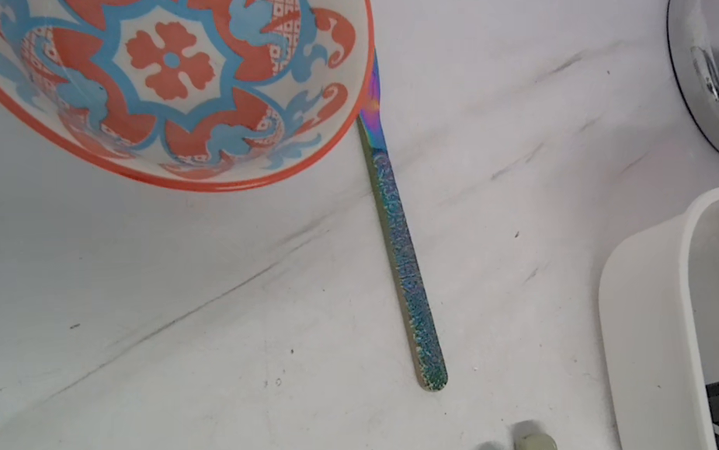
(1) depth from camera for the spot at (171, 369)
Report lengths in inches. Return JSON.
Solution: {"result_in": 7.6}
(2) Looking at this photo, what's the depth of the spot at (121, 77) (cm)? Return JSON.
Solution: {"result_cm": 20.5}
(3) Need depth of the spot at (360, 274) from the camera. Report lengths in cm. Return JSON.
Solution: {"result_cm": 23.3}
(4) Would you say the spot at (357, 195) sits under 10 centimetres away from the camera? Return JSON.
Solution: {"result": false}
